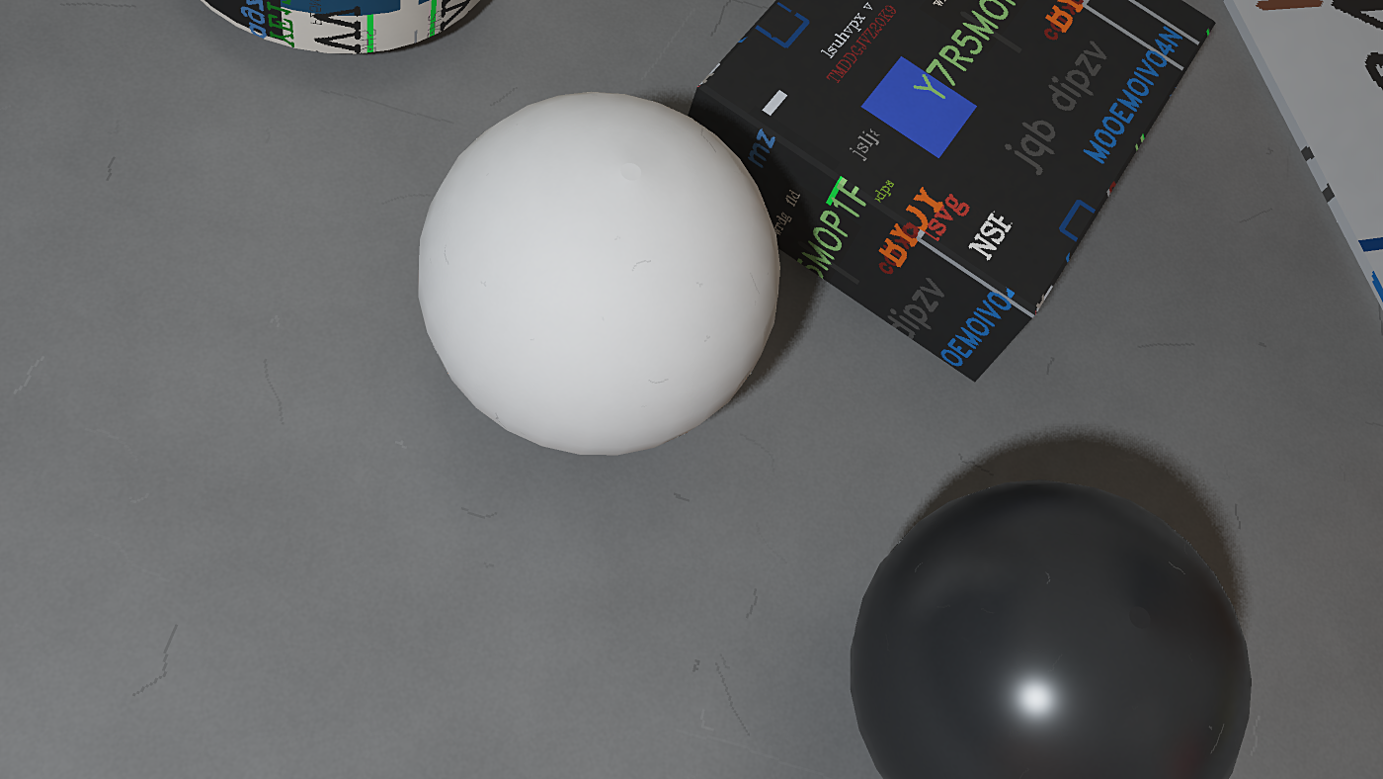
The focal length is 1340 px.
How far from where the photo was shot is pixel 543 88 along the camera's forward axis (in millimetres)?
261

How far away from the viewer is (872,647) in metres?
0.19

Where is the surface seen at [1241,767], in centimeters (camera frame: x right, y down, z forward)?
(9.4, 6.5, 22.9)

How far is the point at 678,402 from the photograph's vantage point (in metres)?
0.20

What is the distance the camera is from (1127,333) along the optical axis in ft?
0.87

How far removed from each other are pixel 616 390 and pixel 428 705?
58mm

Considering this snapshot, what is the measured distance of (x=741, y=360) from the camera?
0.20 m

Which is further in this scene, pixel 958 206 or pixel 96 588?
pixel 958 206

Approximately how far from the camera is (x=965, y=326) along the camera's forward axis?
241mm

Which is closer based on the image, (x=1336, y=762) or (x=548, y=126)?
(x=548, y=126)

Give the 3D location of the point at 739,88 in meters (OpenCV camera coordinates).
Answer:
(0.008, -0.053, 0.235)

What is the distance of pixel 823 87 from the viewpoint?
0.785ft

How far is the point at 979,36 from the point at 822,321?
6.2 centimetres

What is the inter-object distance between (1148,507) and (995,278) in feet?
0.18

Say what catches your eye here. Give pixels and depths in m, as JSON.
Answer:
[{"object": "ball", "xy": [1048, 645], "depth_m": 0.172}]

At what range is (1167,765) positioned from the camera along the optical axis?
17.2 centimetres

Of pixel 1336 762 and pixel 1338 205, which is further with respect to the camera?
pixel 1338 205

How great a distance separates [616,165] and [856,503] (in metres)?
0.08
